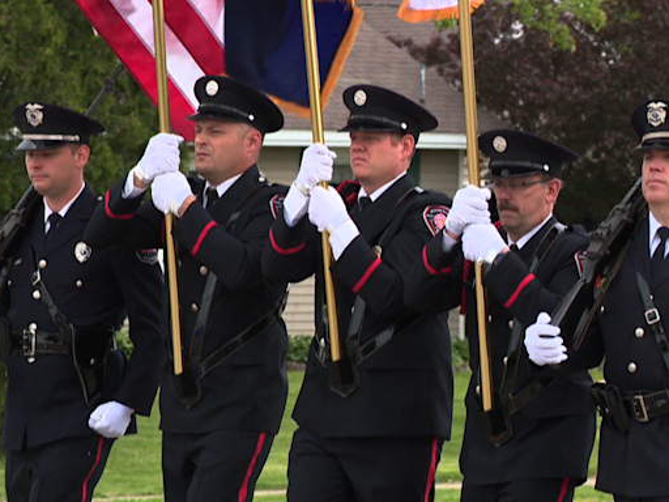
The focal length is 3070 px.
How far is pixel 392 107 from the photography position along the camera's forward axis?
13.3 m

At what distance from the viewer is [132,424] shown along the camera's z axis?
48.0 feet

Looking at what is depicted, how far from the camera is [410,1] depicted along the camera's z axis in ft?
47.9

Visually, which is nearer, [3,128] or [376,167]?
[376,167]

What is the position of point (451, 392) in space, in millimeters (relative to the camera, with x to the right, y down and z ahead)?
(508, 616, 13351)

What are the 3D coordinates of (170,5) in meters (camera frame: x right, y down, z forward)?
(-0.88, -1.32, 16.55)

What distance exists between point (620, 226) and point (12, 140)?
576 inches

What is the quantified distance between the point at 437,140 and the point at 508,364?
3287cm

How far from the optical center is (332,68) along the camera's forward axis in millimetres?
15266

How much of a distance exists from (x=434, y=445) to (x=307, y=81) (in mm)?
2706

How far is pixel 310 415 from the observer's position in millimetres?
13156

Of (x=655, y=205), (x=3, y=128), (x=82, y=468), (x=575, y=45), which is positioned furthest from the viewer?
(x=575, y=45)

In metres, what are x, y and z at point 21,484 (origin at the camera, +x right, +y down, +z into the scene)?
(-1.46, 1.09, 14.31)

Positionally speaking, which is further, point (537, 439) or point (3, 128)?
point (3, 128)

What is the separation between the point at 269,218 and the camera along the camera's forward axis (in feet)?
44.7

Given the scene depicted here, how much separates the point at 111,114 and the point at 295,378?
12304 millimetres

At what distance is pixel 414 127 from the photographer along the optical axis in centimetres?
1343

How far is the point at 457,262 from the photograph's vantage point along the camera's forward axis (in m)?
12.8

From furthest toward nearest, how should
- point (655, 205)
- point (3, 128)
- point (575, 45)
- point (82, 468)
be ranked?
1. point (575, 45)
2. point (3, 128)
3. point (82, 468)
4. point (655, 205)

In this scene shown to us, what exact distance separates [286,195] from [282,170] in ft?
102

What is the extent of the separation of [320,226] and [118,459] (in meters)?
14.6

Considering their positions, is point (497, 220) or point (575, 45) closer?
point (497, 220)

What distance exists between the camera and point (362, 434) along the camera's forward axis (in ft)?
42.0
